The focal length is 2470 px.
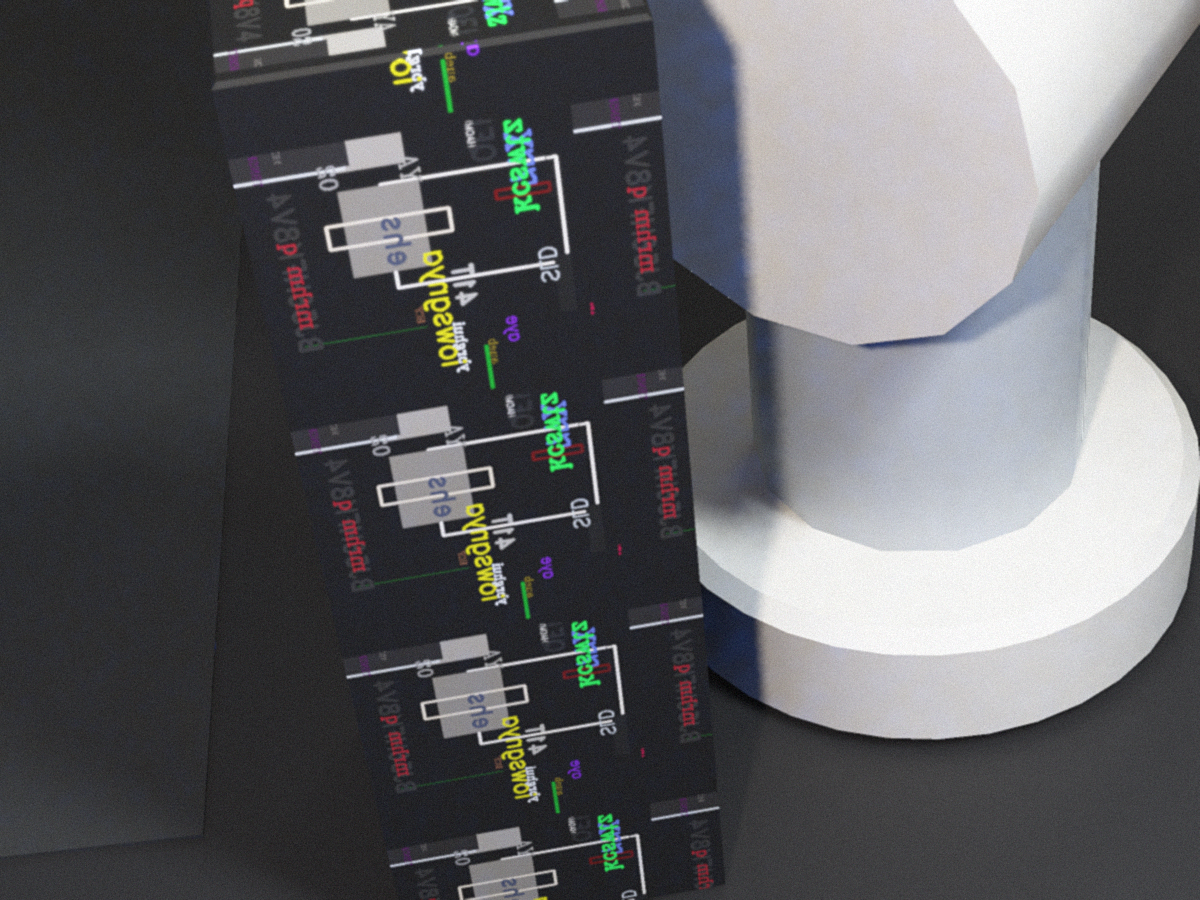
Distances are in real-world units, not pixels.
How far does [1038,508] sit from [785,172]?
121mm

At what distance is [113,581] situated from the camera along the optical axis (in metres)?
0.603

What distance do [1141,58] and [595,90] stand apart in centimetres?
13.0

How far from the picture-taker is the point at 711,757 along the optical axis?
1.614 feet

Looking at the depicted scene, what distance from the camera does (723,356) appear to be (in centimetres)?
59.3

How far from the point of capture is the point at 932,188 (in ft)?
1.458

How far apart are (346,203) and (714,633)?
19.1 centimetres

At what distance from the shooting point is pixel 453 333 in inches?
16.15

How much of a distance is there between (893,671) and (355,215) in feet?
0.620

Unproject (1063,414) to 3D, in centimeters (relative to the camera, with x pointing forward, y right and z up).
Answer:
(53.1, 10.0, 0.8)

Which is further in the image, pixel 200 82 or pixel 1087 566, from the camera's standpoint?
pixel 200 82

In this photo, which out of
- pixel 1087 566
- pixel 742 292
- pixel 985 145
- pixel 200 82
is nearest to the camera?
pixel 985 145

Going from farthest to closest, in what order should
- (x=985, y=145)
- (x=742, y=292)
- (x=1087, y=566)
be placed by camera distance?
(x=1087, y=566) > (x=742, y=292) > (x=985, y=145)

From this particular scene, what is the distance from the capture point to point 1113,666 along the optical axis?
1.782 ft

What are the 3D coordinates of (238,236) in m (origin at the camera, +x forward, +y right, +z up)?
(0.702, -0.103, 0.061)

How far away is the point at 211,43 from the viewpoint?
0.381 metres

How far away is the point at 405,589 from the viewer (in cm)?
44.8

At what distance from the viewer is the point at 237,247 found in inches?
27.49

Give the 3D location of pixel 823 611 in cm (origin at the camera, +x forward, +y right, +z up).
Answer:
(52.8, 4.8, -3.5)

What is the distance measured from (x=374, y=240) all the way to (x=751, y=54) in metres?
0.091

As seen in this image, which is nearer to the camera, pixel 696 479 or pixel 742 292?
pixel 742 292

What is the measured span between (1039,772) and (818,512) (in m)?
0.074

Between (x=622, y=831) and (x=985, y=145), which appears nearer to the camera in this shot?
(x=985, y=145)
